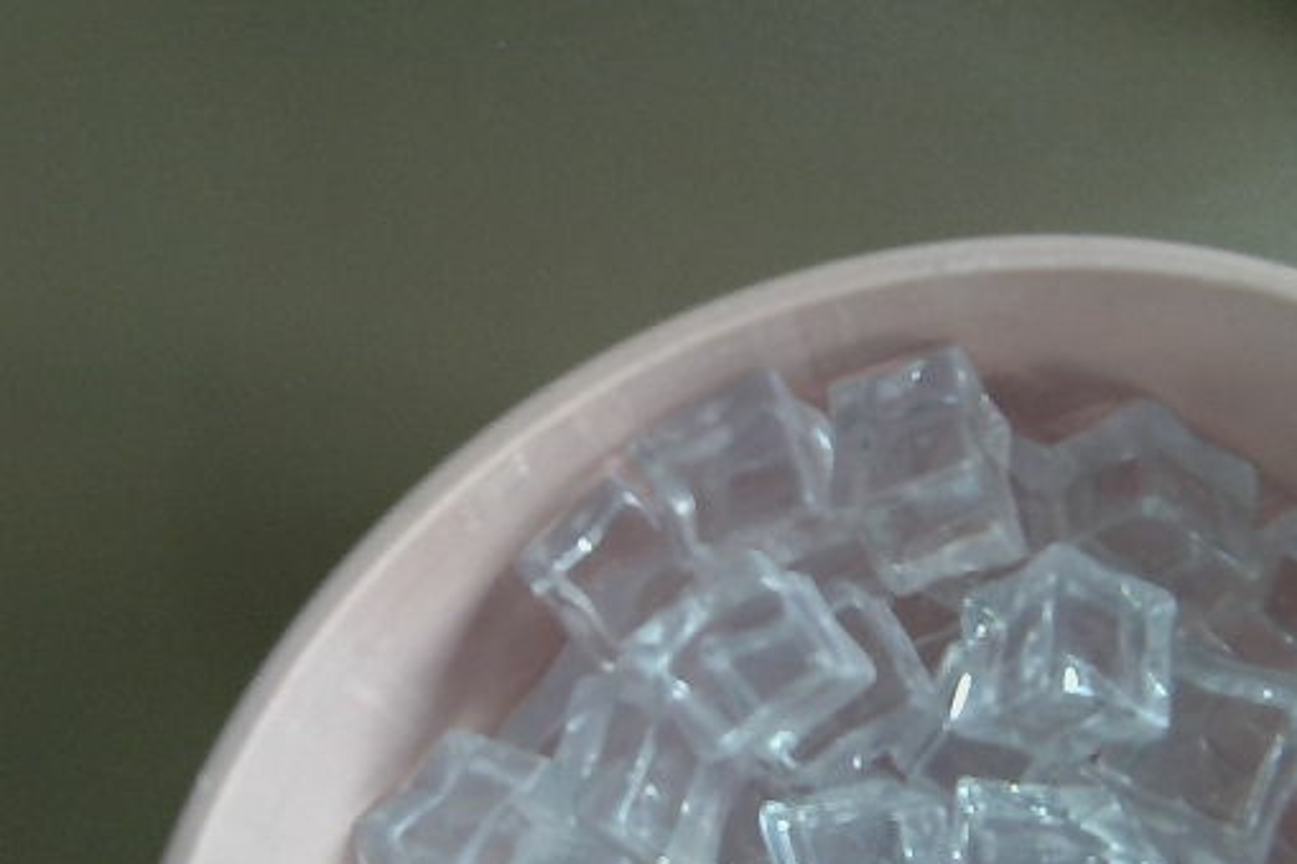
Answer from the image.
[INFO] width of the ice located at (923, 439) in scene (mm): 24
